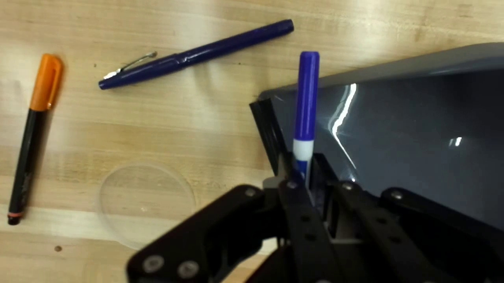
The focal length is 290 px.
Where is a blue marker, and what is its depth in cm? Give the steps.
Position in the image: (307, 98)
Edge pixels: (295, 117), (315, 119)
Size in the image = √((315 - 295)² + (119 - 117)²) = 20 px
Actual size ≈ 1.1 cm
Distance from the camera = focal length × actual size / size in the image = 290 × 1.1 / 20 = 15.9 cm
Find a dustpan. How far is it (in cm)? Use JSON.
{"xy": [393, 125], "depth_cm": 21.3}
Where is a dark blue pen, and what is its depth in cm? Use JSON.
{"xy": [220, 48], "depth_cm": 19.7}
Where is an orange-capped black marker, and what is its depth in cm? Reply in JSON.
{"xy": [29, 146], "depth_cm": 21.5}
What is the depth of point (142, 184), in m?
0.233
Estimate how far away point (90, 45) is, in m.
0.203
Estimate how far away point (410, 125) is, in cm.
21.3
